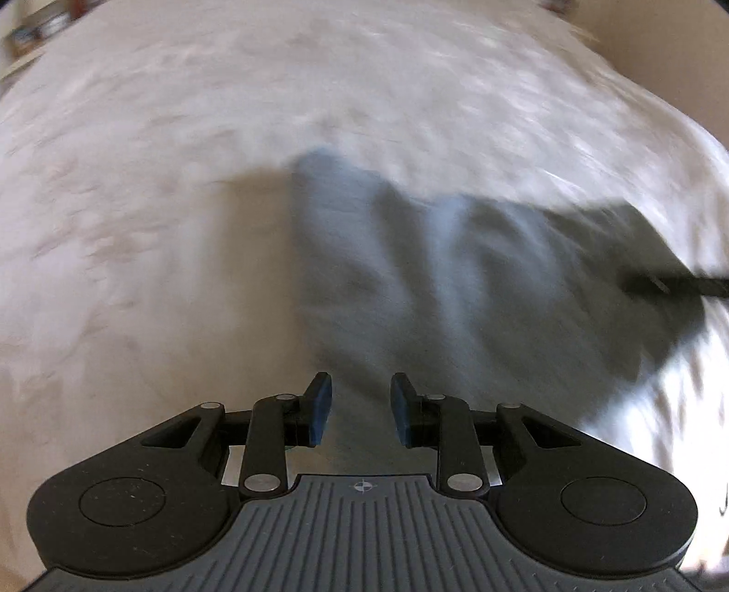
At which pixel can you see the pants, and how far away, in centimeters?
[411, 272], 23.3 cm
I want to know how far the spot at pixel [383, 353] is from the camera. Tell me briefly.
Maybe 20.3 cm.
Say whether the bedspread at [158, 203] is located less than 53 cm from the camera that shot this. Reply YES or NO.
YES
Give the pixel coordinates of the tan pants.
I can't see the tan pants here.
